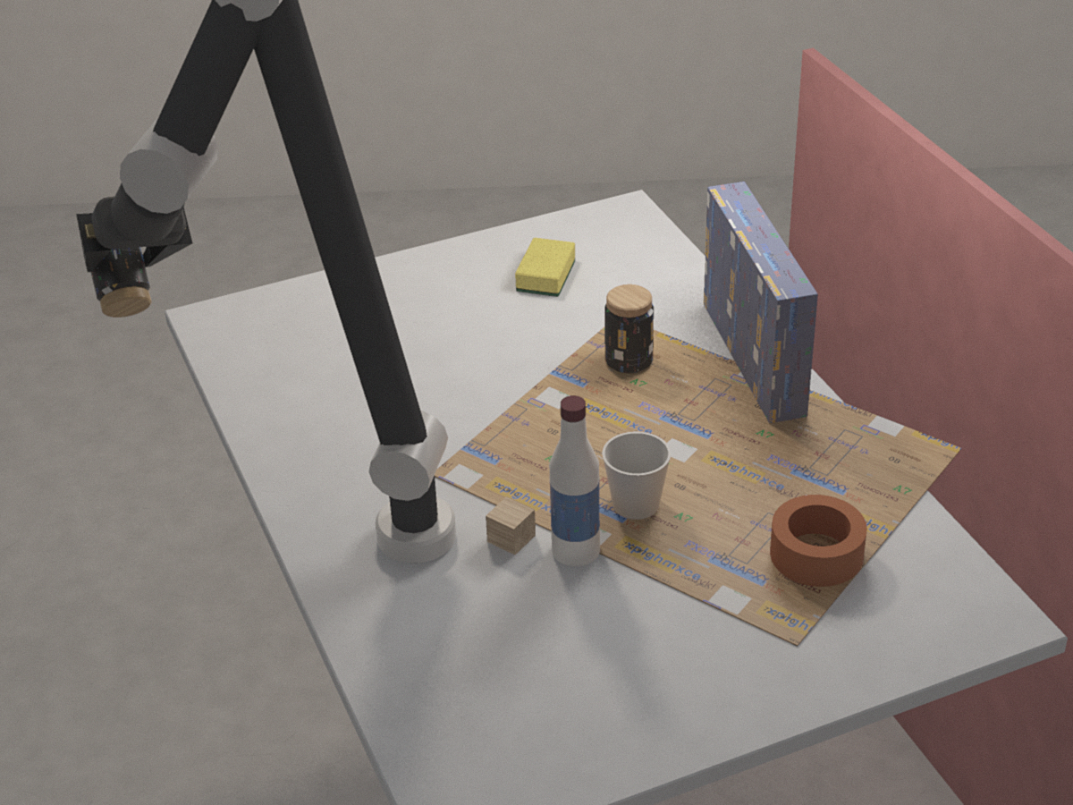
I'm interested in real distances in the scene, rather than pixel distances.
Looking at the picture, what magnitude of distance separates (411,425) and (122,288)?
0.369 metres

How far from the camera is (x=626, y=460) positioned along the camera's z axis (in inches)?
87.88

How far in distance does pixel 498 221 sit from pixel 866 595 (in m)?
2.621

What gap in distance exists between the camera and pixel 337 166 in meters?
1.868

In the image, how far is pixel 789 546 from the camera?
2.093m

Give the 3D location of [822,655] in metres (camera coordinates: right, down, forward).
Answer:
(0.331, 0.293, 2.020)

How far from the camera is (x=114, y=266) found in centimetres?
200.5

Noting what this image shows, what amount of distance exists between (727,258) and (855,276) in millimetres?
527

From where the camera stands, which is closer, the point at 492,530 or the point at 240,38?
the point at 240,38

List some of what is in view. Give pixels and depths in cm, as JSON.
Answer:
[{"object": "block", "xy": [511, 525], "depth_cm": 214.8}]

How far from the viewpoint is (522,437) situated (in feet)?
7.704

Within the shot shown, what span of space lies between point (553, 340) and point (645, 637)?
0.610 m

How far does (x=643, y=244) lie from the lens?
2.723 metres

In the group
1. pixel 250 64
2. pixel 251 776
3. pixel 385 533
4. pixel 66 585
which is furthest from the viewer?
pixel 250 64

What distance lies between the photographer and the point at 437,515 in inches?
85.68

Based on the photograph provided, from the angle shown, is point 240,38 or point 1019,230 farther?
point 1019,230

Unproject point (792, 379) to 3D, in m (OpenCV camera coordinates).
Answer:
(0.341, -0.030, 2.319)

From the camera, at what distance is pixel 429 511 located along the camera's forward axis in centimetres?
214.5
